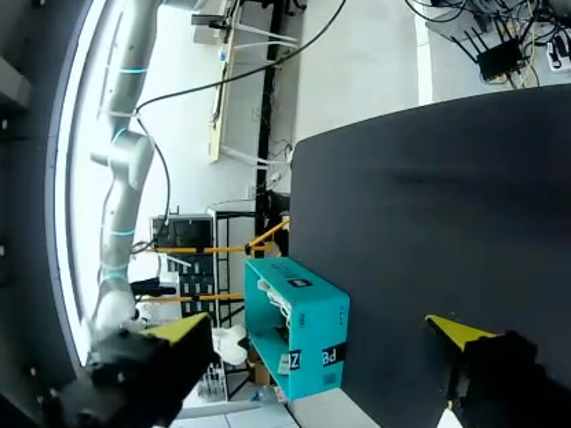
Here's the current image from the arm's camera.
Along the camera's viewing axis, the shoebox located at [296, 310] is 60.9 centimetres out.
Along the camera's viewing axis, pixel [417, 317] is 46.4 centimetres out.
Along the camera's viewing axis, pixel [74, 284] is 277.7 centimetres out.
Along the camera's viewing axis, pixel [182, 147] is 316.1 centimetres out.
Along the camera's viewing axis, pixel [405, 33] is 139.2 centimetres out.
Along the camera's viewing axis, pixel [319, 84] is 237.9 centimetres out.
